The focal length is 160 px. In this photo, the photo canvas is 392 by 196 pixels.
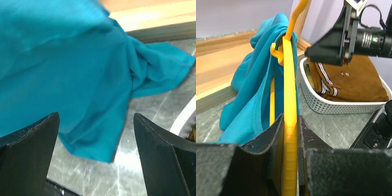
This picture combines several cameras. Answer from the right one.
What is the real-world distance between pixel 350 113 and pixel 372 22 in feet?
1.36

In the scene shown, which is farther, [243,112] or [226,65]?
[226,65]

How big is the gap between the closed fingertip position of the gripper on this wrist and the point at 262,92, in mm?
73

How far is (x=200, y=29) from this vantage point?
0.67 metres

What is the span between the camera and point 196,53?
22.36 inches

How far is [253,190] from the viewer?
4.2 centimetres

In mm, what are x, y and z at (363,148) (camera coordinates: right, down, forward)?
(219, 158, 493)

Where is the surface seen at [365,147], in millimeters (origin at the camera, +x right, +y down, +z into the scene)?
(227, 157, 495)

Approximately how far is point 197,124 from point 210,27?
47.4 cm

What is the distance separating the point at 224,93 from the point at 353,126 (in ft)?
1.41

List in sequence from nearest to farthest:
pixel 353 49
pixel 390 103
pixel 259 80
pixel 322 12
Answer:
pixel 259 80 → pixel 353 49 → pixel 390 103 → pixel 322 12

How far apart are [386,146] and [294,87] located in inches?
20.20

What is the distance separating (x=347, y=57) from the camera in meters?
0.32

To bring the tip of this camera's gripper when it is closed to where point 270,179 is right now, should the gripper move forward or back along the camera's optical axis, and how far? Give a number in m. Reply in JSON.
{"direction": "back", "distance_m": 0.092}

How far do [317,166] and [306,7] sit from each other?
748 mm

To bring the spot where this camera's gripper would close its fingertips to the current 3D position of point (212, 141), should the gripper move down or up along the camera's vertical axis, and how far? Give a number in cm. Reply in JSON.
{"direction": "down", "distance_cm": 8.9}

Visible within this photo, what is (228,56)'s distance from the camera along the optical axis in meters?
0.62

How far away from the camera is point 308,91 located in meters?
0.52

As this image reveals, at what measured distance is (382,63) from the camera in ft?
2.37

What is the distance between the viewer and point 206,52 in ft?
1.94

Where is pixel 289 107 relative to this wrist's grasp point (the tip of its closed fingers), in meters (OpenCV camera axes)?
(-0.003, -0.011, -0.023)

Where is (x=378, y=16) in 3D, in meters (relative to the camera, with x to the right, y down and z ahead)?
(0.351, -0.341, 0.650)

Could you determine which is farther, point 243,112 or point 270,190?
point 243,112

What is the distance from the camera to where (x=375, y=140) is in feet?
1.70

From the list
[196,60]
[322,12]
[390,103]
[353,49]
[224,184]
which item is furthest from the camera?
[322,12]

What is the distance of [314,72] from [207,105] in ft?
1.12
